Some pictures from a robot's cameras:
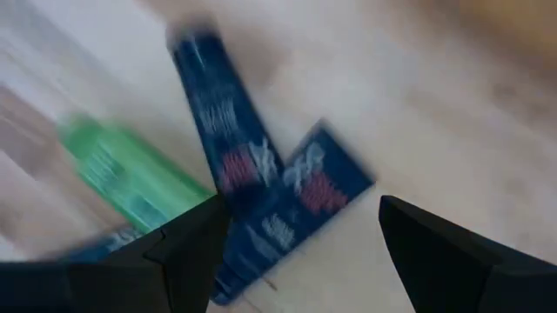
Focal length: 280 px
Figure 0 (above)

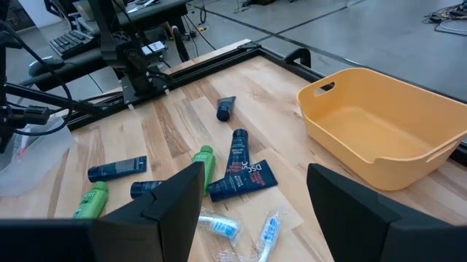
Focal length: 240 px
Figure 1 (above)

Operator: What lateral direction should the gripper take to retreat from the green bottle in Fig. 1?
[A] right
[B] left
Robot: A
